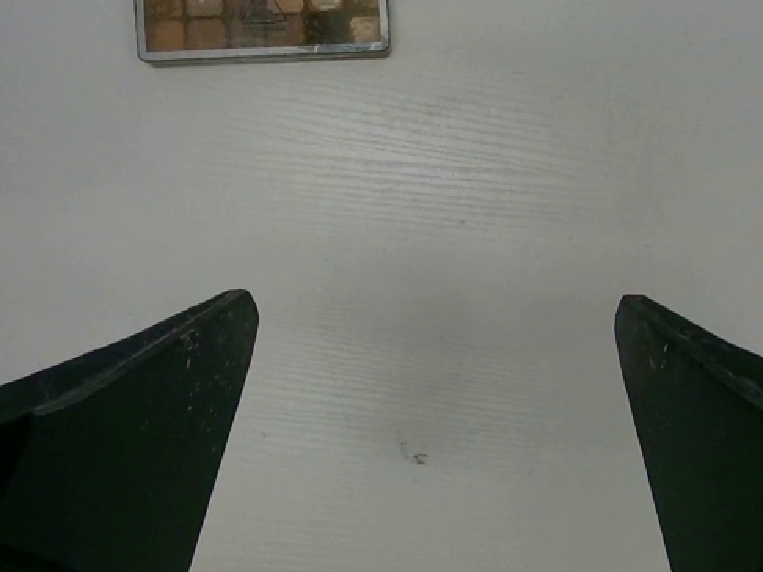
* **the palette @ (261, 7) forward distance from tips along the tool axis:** 204 millimeters.
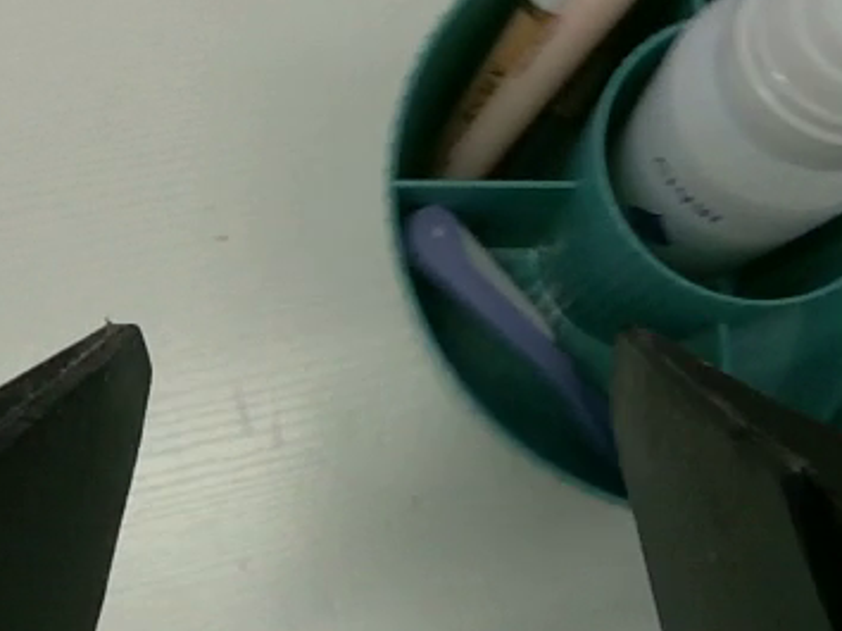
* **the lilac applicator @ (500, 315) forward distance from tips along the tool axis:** 50 millimeters.
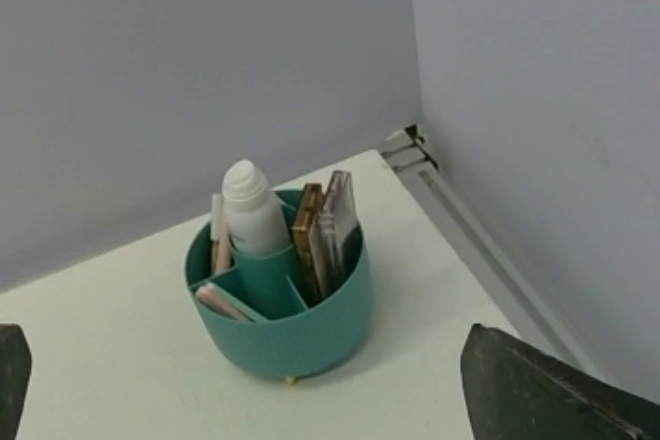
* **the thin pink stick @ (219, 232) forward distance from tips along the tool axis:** 306 millimeters.
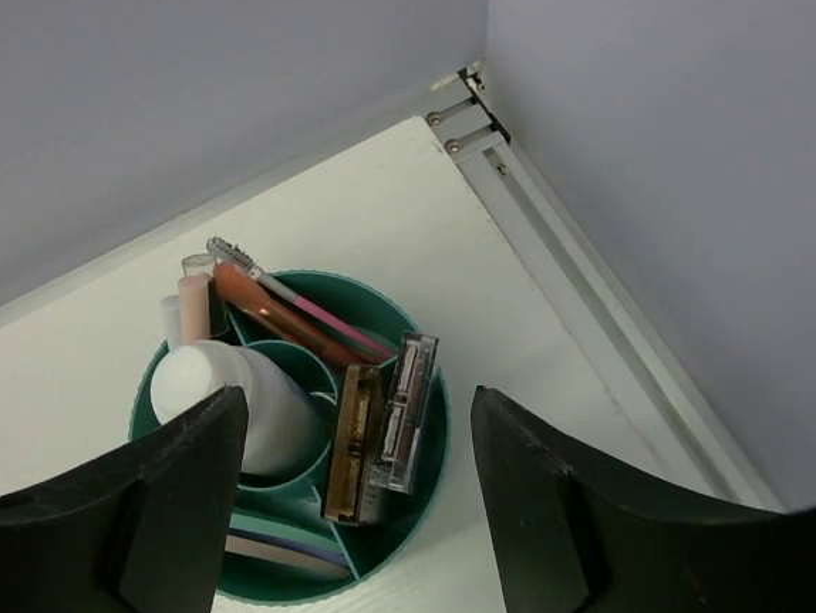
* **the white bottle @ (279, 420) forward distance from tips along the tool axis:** 16 millimeters.
